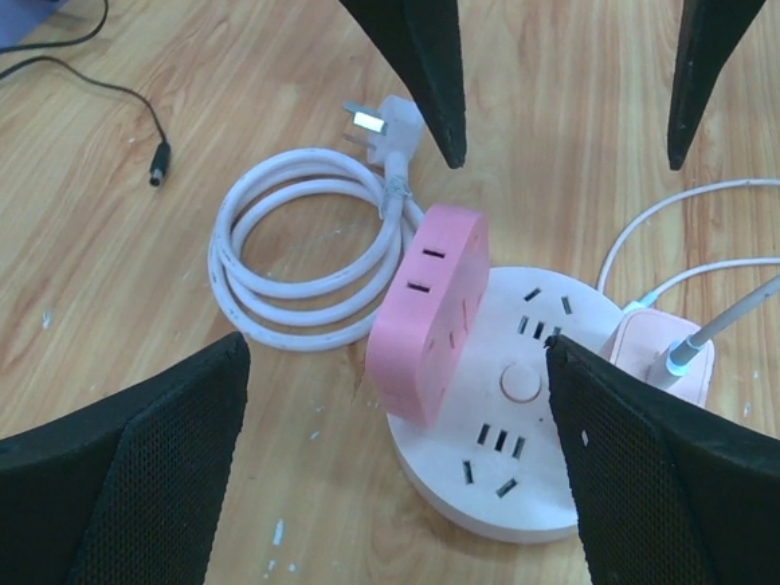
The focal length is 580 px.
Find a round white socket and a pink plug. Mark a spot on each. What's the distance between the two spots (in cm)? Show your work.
Round white socket: pixel (483, 460), depth ≈ 19.7 cm
Pink plug: pixel (427, 310), depth ≈ 16.5 cm
Offset across the image ≈ 5.8 cm
Depth offset = 19.7 - 16.5 = 3.2 cm
Distance = √(offset across the image² + depth offset²) = √(5.8² + 3.2²) = 6.6 cm
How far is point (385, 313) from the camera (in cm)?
16.6
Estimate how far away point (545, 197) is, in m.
0.293
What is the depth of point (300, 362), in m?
0.252
